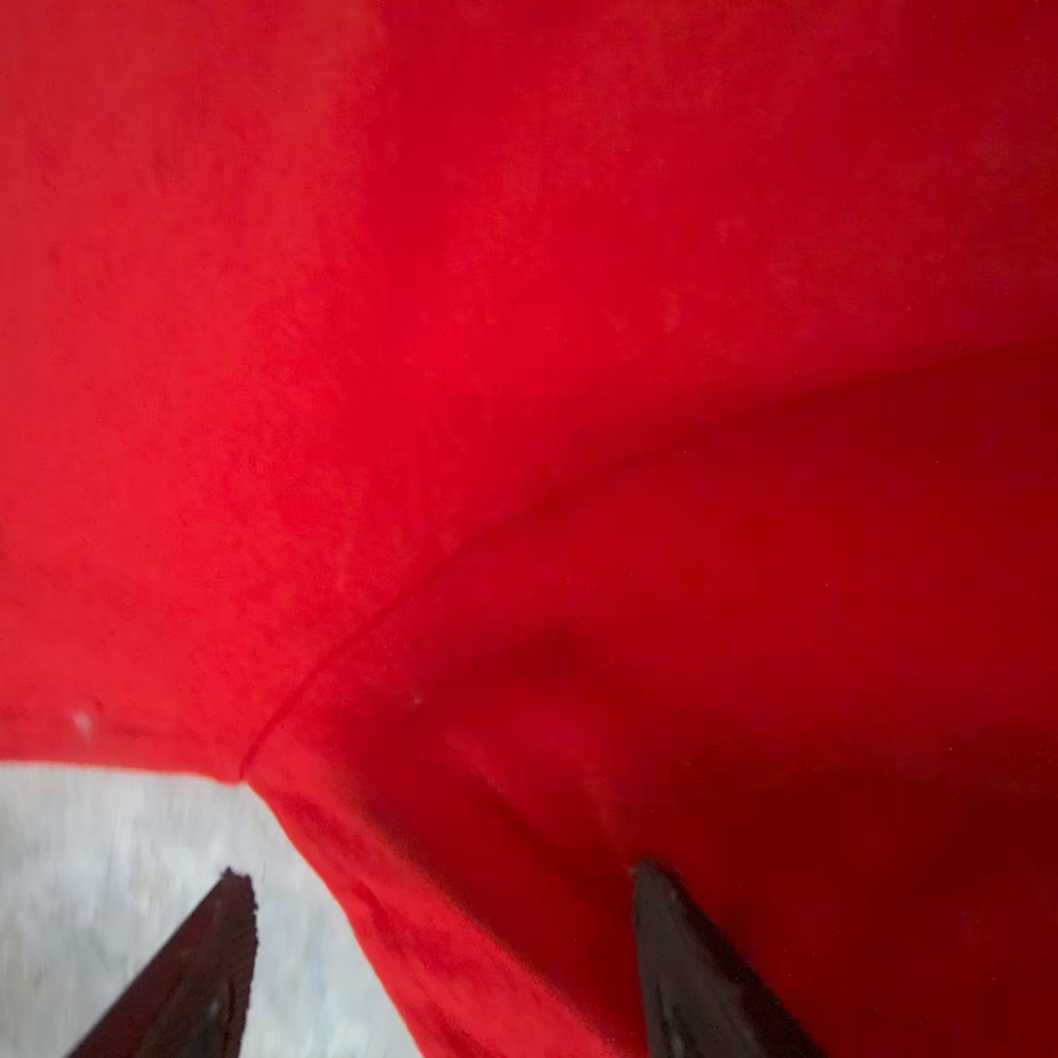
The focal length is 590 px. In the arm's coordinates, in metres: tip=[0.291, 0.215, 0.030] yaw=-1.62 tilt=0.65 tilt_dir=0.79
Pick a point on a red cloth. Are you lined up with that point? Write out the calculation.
Red cloth: pixel (576, 435)
Going straight down, the gripper lands at: (481, 854)
Gap right in the picture ~ 0.017 m
Gap up in the picture ~ 0.070 m
Picture right, in the arm's axes = (cos(yaw), sin(yaw)) = (cos(-1.62), sin(-1.62)) = (-0.049, -0.999)
Picture up, in the arm's axes = (-sin(yaw), cos(yaw)) = (0.999, -0.049)
Move = gap right * picture right + gap up * picture up = 0.017 * (-0.049, -0.999) + 0.070 * (0.999, -0.049) = (0.069, -0.020) m
Goal = tip + move = (0.291, 0.215) + (0.069, -0.020) = (0.360, 0.195) m
Length of the move = sqrt(0.069**2 + (-0.020)**2) = 0.072 m
Lined up (within 0.02 m)? 0.072 >= 0.02, so no
